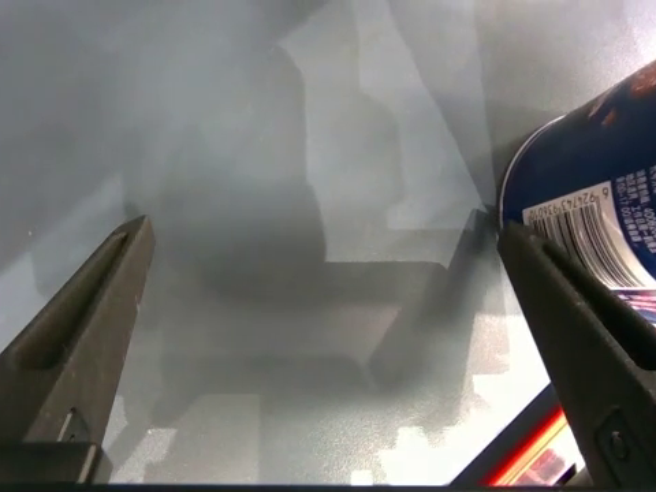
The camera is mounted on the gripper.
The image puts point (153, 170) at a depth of 13.6 centimetres.
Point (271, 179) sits 14.0 centimetres from the camera.
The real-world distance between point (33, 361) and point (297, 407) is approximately 7.8 centimetres.
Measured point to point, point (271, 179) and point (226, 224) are 2.0 centimetres apart.
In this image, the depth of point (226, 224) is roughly 13.7 centimetres.
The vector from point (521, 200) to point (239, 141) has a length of 8.6 centimetres.
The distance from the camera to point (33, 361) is 7.7 centimetres.
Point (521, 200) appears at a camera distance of 13.5 centimetres.
